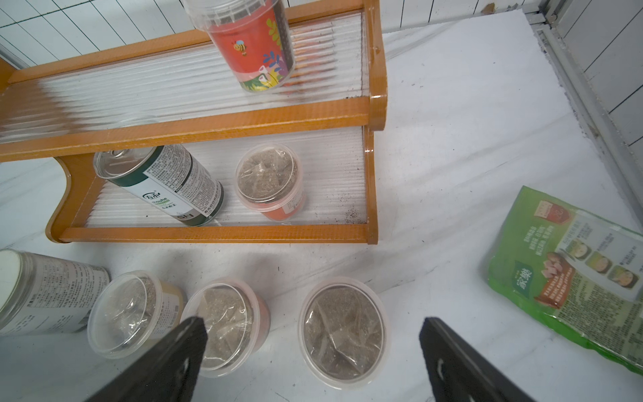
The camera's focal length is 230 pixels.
How far does the camera sit from pixel <521, 169>?
(A) 15 cm
(B) 27 cm
(B) 27 cm
Which is more close to camera, pixel <308, 352> or pixel <172, 189>?
(A) pixel <172, 189>
(B) pixel <308, 352>
(B) pixel <308, 352>
Let me know the depth of pixel <291, 361>.
(A) 23 cm
(B) 45 cm
(A) 23 cm
Depth to pixel <472, 51>, please.
(A) 36 cm
(B) 19 cm
(A) 36 cm
Is pixel <159, 124> out past 30 cm from the camera?
(A) Yes
(B) No
(B) No
Can you tell how far pixel <218, 97> is from the camera?
(A) 20 cm
(B) 65 cm
(C) 36 cm
(D) 11 cm
(A) 20 cm
Give me the direct distance from pixel <521, 169> to pixel <159, 124>.
(A) 55 cm
(B) 39 cm
(C) 77 cm
(D) 108 cm
(B) 39 cm
